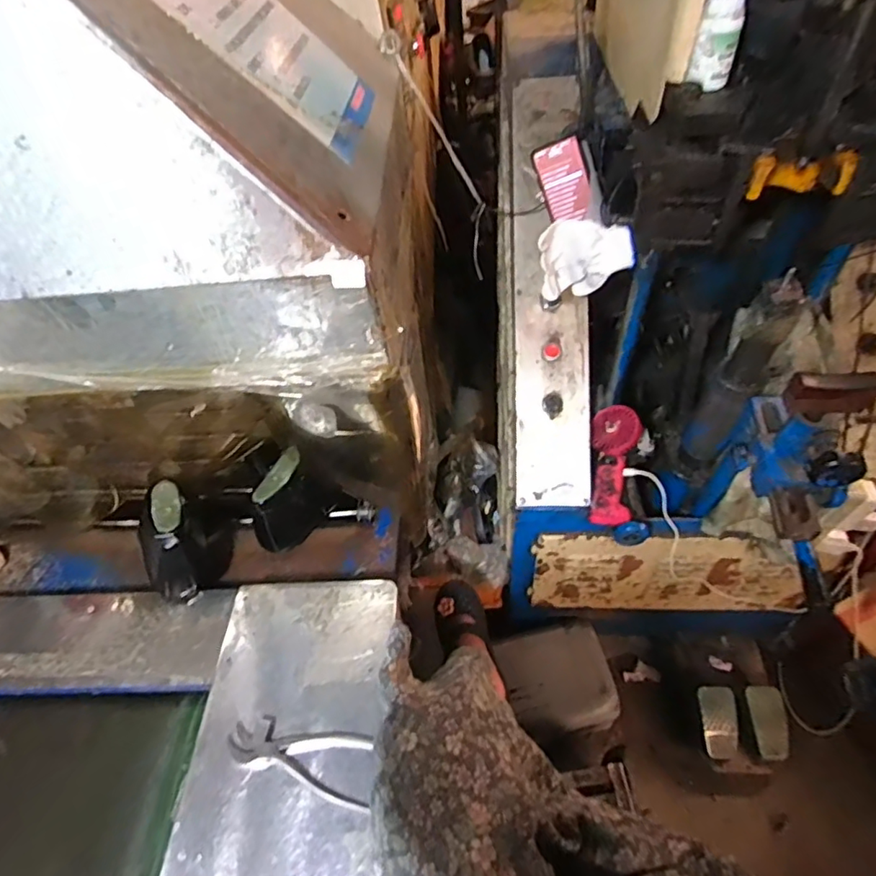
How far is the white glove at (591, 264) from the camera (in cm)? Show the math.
Edge pixels: (539, 260), (635, 260)
True span ≈ 13.8 cm
Span in the image = 635 - 539 = 96 px
Focal length ≈ 570 px
Distance from the camera = focal length * true span / span in the image = 570 * 13.8 / 96 = 81.9 cm
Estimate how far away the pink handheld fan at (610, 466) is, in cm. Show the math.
Edge pixels: (620, 404), (608, 527)
True span ≈ 21.4 cm
Span in the image = sqrt((620 - 608)^2 + (527 - 404)^2) = 124 px
Distance from the camera = focal length * true span / span in the image = 570 * 21.4 / 124 = 98.4 cm
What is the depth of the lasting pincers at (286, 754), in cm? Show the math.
Edge pixels: (237, 722), (371, 751)
True span ≈ 15.5 cm
Span in the image = sqrt((371 - 237)^2 + (751 - 722)^2) = 137 px
Distance from the camera = focal length * true span / span in the image = 570 * 15.5 / 137 = 64.5 cm
